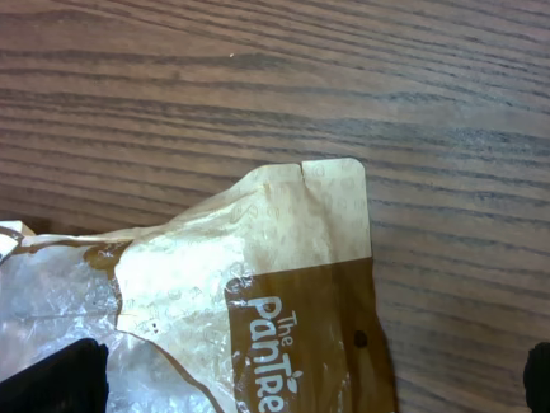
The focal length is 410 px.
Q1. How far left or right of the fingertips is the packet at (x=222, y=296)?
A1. Left: 4.1 centimetres.

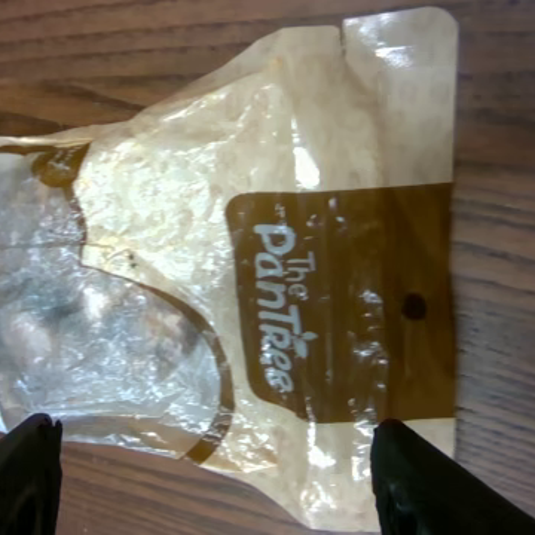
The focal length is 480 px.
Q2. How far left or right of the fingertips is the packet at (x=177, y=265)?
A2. Left: 1.7 centimetres.

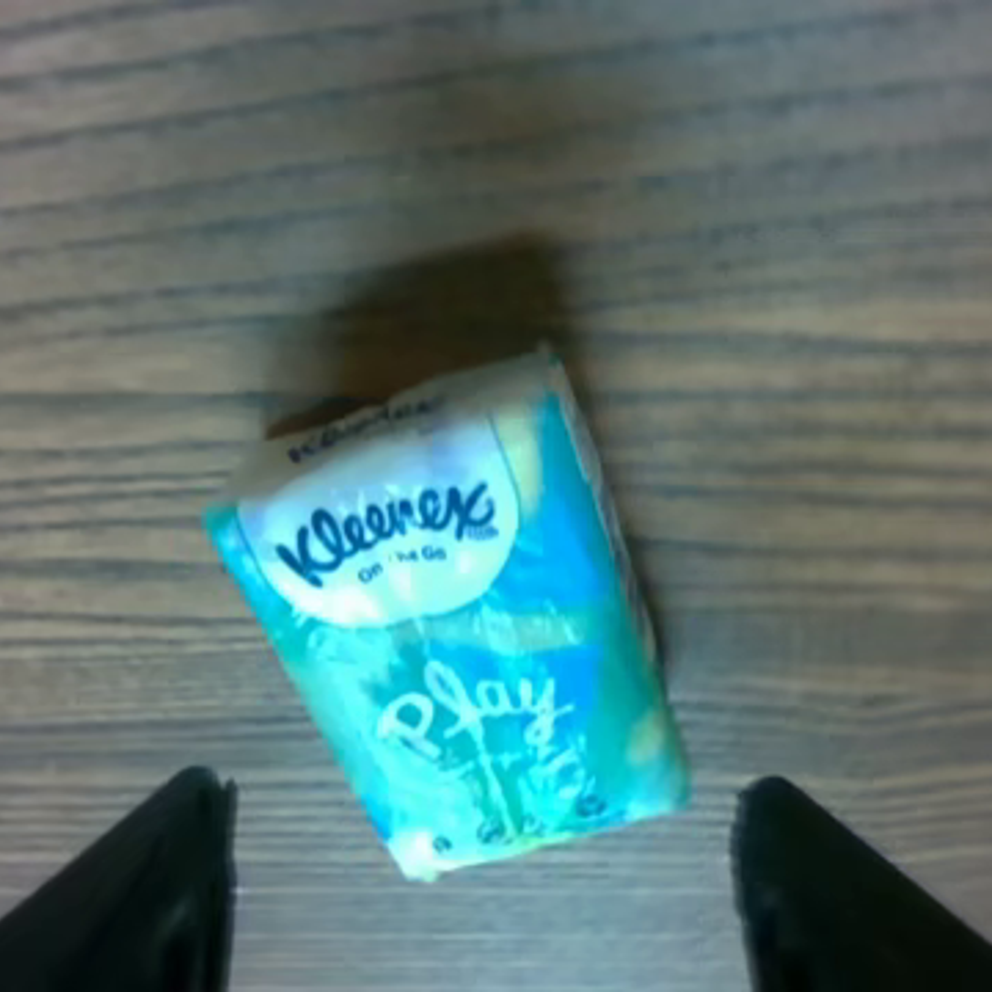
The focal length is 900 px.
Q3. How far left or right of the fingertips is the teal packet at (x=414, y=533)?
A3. Left: 1.3 centimetres.

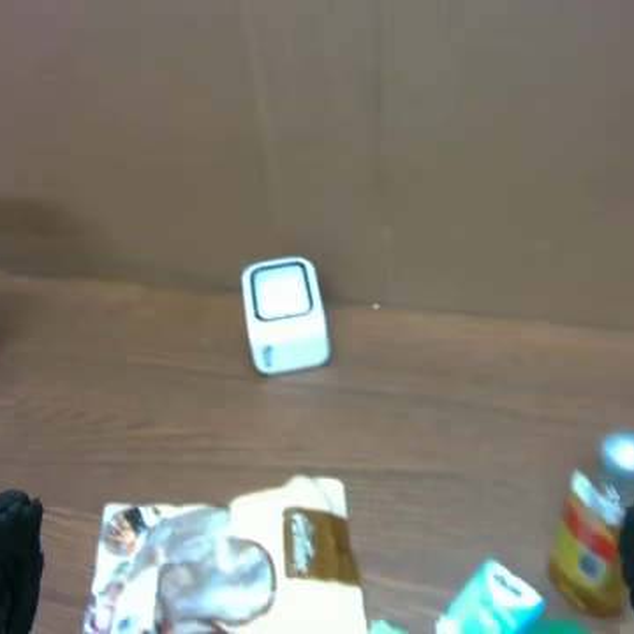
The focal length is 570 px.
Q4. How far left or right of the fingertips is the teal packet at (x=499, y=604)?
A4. Right: 11.3 centimetres.

